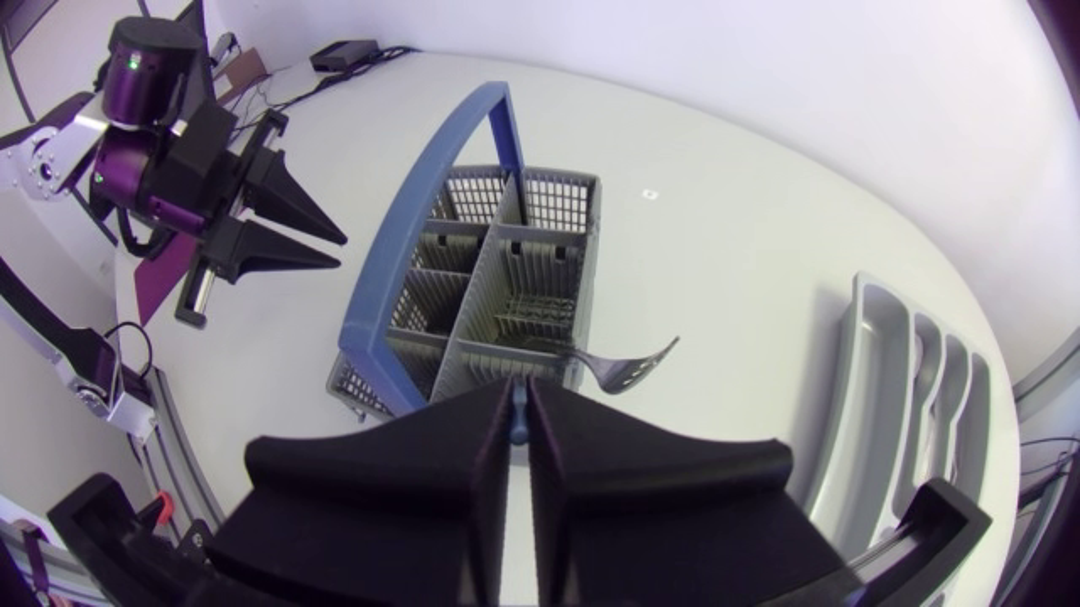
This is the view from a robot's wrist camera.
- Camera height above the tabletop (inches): 13
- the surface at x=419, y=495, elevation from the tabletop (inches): 11
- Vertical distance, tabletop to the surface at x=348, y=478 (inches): 11
